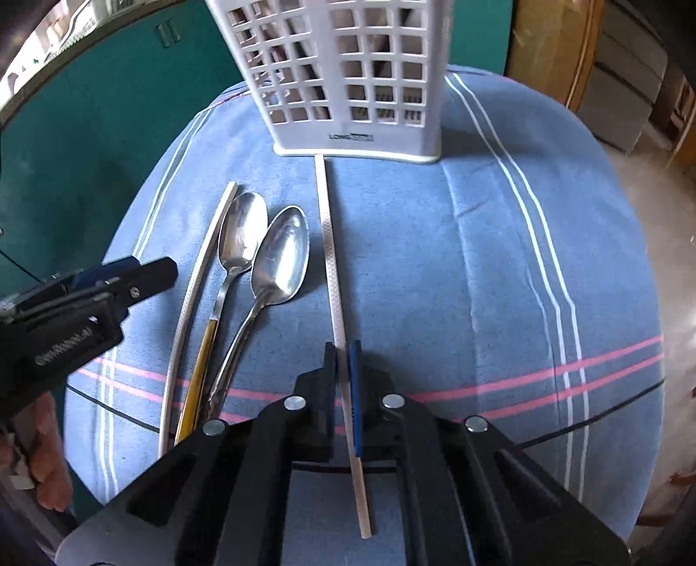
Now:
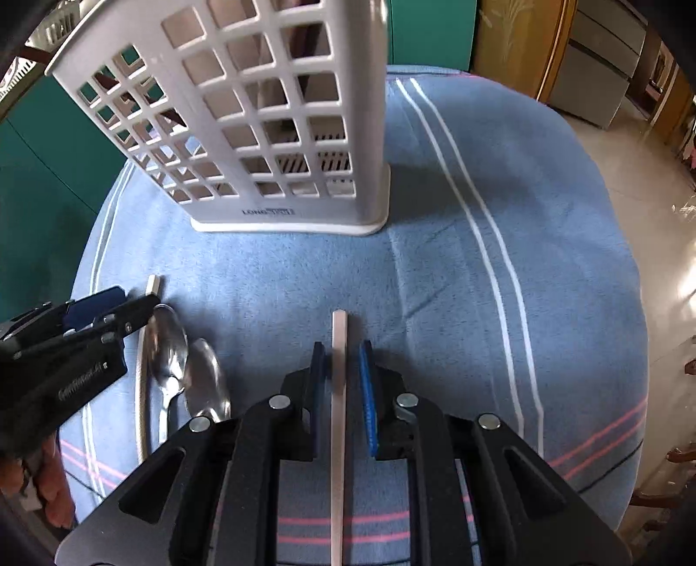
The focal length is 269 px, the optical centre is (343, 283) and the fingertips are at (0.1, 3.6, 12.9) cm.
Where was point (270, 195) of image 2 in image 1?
[358, 120]
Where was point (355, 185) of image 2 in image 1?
[424, 117]
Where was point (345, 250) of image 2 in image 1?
[408, 171]
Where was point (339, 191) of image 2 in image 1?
[411, 122]
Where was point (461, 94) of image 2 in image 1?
[494, 88]
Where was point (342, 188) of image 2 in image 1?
[414, 120]
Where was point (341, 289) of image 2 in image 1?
[406, 194]
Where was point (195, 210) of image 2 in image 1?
[286, 134]
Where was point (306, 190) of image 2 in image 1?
[388, 119]
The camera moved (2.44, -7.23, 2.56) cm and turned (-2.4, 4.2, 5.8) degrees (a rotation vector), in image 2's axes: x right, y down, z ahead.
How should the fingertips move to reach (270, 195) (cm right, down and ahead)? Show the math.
Match in image 1: (358, 120)
Lens distortion: too large to triangulate
Depth by eye ≈ 12.9 cm
Right of the camera ≈ -3.7 cm
Down from the camera ≈ -4.5 cm
From the fingertips = (right, down, depth) − fingertips = (-3.7, -4.5, 12.9) − (0.1, 3.6, 12.9) = (-3.8, -8.1, 0.0) cm
If I closed now, would that point be between the fingertips? no
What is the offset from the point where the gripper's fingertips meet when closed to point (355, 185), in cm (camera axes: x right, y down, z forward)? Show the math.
Match in image 1: (424, 117)
Lens distortion: too large to triangulate
Depth by eye ≈ 11.5 cm
Right of the camera ≈ 0.5 cm
Down from the camera ≈ -4.4 cm
From the fingertips = (right, down, depth) − fingertips = (0.5, -4.4, 11.5) − (0.1, 3.6, 12.9) = (0.4, -8.0, -1.4) cm
If I closed now, would that point be between the fingertips? no
